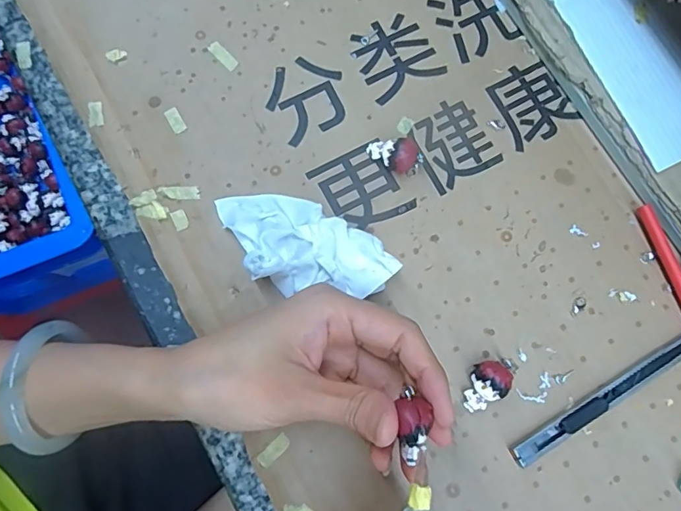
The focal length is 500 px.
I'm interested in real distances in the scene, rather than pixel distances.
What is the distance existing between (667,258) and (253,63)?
27.3cm

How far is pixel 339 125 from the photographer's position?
300mm

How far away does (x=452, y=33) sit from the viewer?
31.5 centimetres

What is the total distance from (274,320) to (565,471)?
17.9 centimetres

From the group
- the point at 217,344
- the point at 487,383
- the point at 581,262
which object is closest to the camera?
the point at 217,344

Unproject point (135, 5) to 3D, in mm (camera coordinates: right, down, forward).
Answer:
(-127, -156, 312)

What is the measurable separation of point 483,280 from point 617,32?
0.570ft

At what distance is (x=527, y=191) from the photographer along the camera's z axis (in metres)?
0.296

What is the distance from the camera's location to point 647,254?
0.955 feet

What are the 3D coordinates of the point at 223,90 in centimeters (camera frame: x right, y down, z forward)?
(-7.0, -10.0, 30.2)

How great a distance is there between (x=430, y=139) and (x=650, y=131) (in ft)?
0.420

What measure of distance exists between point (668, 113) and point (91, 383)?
34.5 centimetres

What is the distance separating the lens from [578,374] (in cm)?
27.8

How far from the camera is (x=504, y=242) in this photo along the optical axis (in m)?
0.291

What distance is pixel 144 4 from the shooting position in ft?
1.023

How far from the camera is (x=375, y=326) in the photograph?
0.744 feet

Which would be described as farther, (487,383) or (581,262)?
(581,262)

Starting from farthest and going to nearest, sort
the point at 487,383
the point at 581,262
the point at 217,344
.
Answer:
the point at 581,262
the point at 487,383
the point at 217,344

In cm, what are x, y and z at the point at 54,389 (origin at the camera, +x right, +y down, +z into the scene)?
(-13.7, 6.4, 25.0)

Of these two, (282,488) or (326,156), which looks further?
(326,156)

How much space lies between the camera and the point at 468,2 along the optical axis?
31.8 centimetres

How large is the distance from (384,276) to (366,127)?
0.313 ft

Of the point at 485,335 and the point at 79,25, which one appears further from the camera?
the point at 79,25
